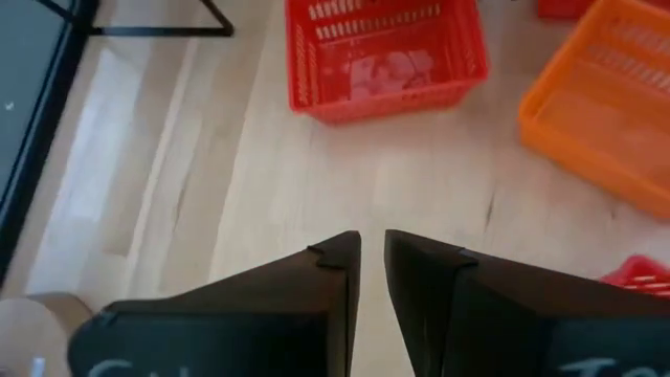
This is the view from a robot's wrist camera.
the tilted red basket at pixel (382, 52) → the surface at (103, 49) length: 33.7 cm
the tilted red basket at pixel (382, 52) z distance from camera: 33.3 cm
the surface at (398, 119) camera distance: 32.1 cm
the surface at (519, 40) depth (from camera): 31.2 cm
